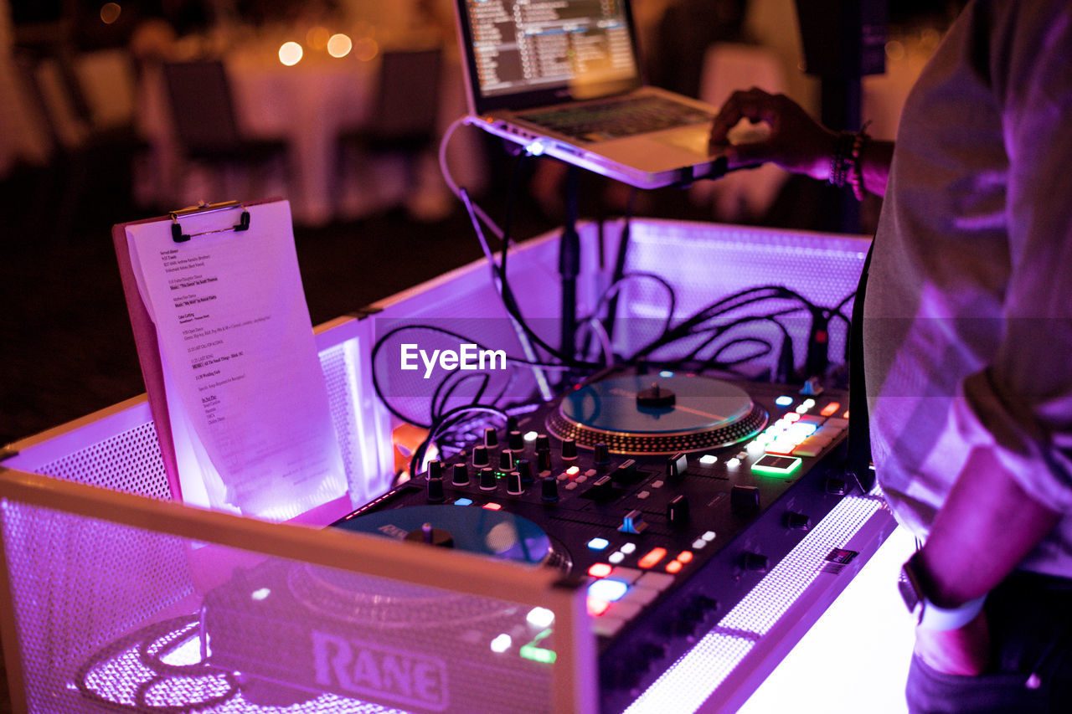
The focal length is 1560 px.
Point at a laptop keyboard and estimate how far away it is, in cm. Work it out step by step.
Pixel: (616, 118)
Edge pixels: (523, 118), (708, 114)
Size in pixels = sqrt((708 - 523)^2 + (118 - 114)^2) = 185 px
Physical size: about 21.3 cm
Depth = focal length * physical size / size in pixels = 1560 * 21.3 / 185 = 179.6 cm
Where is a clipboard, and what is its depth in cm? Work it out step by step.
Pixel: (150, 336)
Edge pixels: (172, 211), (249, 514)
Size in pixels = sqrt((249 - 172)^2 + (514 - 211)^2) = 313 px
Physical size: about 26.6 cm
Depth = focal length * physical size / size in pixels = 1560 * 26.6 / 313 = 132.6 cm
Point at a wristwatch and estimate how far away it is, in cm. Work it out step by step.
Pixel: (927, 606)
Edge pixels: (900, 576), (966, 624)
Size in pixels = sqrt((966 - 900)^2 + (624 - 576)^2) = 82 px
Physical size: about 6.1 cm
Depth = focal length * physical size / size in pixels = 1560 * 6.1 / 82 = 116.0 cm
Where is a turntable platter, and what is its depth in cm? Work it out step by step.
Pixel: (658, 415)
Edge pixels: (549, 417), (765, 413)
Size in pixels = sqrt((765 - 549)^2 + (417 - 413)^2) = 216 px
Physical size: about 20.7 cm
Depth = focal length * physical size / size in pixels = 1560 * 20.7 / 216 = 149.5 cm
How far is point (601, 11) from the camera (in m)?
1.877
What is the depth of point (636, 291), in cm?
202.8
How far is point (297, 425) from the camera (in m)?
1.408
